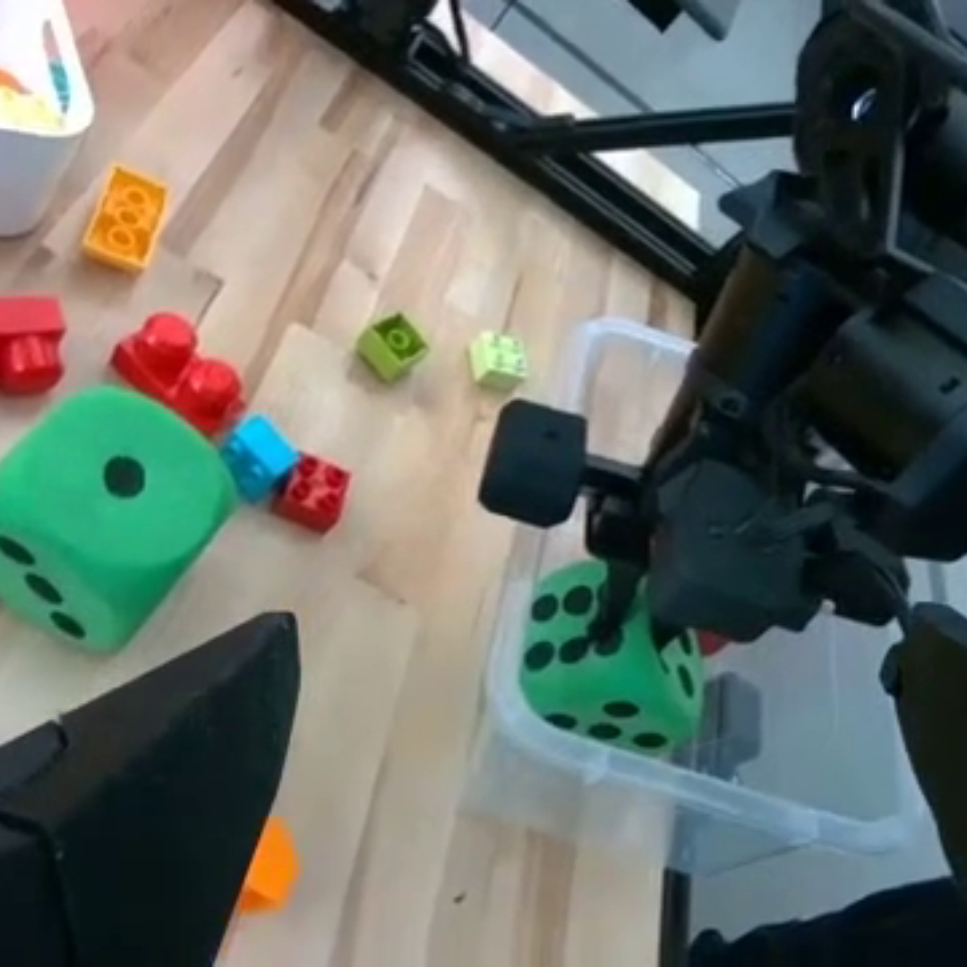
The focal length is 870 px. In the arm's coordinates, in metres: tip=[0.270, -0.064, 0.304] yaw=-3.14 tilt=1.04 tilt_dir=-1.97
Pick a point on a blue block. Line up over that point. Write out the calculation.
Blue block: pixel (259, 455)
Spot straight below the gripper: (79, 910)
Error right in the picture ≈ 0.025 m
Error up in the picture ≈ 0.206 m
Picture right, in the arm's axes = (cos(yaw), sin(yaw)) = (cos(-3.14), sin(-3.14)) = (-1.000, -0.002)
Picture up, in the arm's axes = (-sin(yaw), cos(yaw)) = (0.002, -1.000)
Move = error right × picture right + error up × picture up = 0.025 × (-1.000, -0.002) + 0.206 × (0.002, -1.000) = (-0.025, -0.206) m
Target = tip + move = (0.270, -0.064) + (-0.025, -0.206) = (0.245, -0.270) m
Length of the move = √((-0.025)² + (-0.206)²) = 0.208 m
Lined up to begin with (within 0.02 m)? 0.208 ≥ 0.02, so no
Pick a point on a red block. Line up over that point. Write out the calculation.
Red block: pixel (189, 380)
Spot straight below the gripper: (79, 910)
Error right in the picture ≈ -0.016 m, ignoring height (the point only appears right of the landing spot because of the viewpoint)
Error up in the picture ≈ 0.235 m
Picture right, in the arm's axes = (cos(yaw), sin(yaw)) = (cos(-3.14), sin(-3.14)) = (-1.000, -0.002)
Picture up, in the arm's axes = (-sin(yaw), cos(yaw)) = (0.002, -1.000)
Move = error right × picture right + error up × picture up = -0.016 × (-1.000, -0.002) + 0.235 × (0.002, -1.000) = (0.016, -0.235) m
Target = tip + move = (0.270, -0.064) + (0.016, -0.235) = (0.286, -0.299) m
Length of the move = √(0.016² + (-0.235)²) = 0.236 m
Lined up to begin with (within 0.02 m)? 0.236 ≥ 0.02, so no
